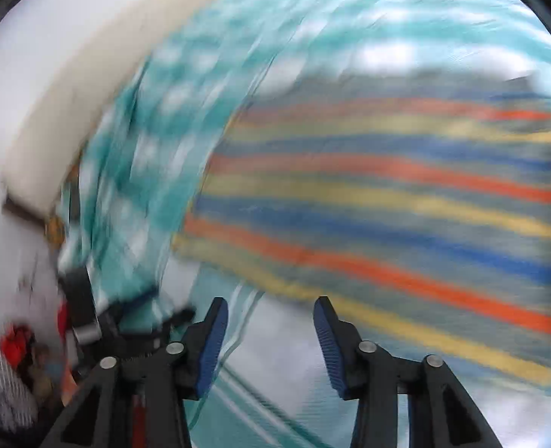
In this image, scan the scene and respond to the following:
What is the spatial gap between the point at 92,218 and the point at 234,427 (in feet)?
1.803

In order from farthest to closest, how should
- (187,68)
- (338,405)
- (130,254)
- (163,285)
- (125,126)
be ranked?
(187,68), (125,126), (130,254), (163,285), (338,405)

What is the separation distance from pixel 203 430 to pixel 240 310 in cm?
12.5

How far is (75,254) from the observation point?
42.8cm

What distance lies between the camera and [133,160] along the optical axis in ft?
1.557

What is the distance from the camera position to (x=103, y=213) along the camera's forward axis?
44.4 cm

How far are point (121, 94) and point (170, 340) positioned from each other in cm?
68.6

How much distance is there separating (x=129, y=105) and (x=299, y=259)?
2.018ft

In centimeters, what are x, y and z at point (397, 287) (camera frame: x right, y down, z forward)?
(7.7, 3.8, 12.9)

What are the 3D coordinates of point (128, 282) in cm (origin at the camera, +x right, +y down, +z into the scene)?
(-24.9, 9.4, 33.6)

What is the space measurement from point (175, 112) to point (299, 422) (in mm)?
626

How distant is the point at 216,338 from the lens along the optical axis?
8.8cm

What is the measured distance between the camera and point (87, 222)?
445 millimetres

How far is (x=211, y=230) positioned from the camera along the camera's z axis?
0.257 metres

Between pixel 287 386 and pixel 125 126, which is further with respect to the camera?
pixel 125 126

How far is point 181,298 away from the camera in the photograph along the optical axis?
9.43 inches

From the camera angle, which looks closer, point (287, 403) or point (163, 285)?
point (287, 403)

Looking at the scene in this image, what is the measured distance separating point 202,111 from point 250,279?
16.21 inches

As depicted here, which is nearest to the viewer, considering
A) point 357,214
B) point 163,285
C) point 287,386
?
point 287,386

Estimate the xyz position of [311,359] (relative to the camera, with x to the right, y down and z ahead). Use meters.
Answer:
(0.025, 0.089, 0.137)

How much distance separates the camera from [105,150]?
46.1 cm

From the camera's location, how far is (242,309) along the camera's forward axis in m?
0.187

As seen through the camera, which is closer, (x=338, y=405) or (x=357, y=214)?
(x=338, y=405)
